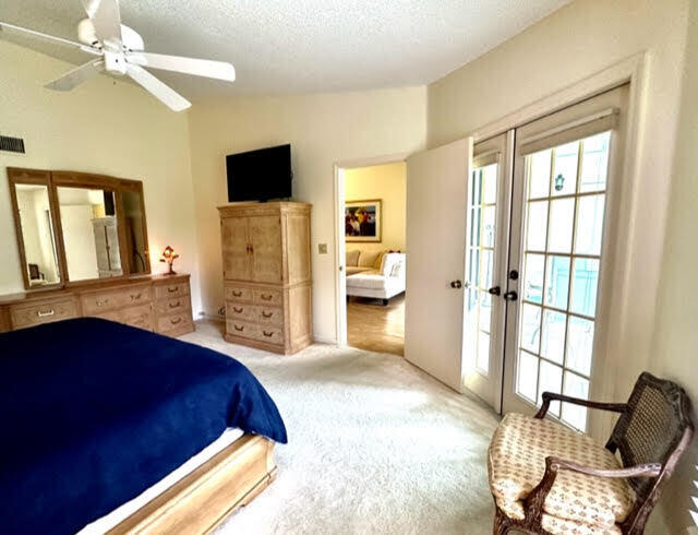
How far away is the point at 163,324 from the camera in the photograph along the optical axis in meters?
3.93

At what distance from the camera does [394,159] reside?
326 centimetres

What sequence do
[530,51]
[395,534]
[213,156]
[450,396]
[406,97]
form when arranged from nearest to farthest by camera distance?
[395,534] < [530,51] < [450,396] < [406,97] < [213,156]

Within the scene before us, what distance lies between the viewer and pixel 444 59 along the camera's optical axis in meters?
2.52

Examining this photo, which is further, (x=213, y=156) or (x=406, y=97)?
(x=213, y=156)

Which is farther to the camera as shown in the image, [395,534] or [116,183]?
[116,183]

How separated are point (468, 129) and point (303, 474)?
266 centimetres

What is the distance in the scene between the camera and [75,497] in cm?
102

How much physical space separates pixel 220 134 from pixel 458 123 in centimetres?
310

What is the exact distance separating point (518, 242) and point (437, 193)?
2.69ft

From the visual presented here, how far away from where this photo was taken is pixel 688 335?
1178 millimetres

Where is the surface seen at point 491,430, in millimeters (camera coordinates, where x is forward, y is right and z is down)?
(2195, 964, 1104)

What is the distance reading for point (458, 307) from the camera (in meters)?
2.61

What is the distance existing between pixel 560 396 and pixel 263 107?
400 cm

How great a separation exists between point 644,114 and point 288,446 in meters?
2.56

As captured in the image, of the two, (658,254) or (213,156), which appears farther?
(213,156)

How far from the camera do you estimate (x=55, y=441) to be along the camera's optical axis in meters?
1.05

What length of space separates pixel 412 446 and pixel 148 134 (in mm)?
4571

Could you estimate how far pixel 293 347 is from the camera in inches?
141

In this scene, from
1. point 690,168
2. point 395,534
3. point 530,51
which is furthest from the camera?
point 530,51

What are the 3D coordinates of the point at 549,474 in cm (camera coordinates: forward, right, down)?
(109, 67, 70)

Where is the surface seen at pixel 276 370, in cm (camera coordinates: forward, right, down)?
(313, -70, 99)

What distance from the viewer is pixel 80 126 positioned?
3.47 meters
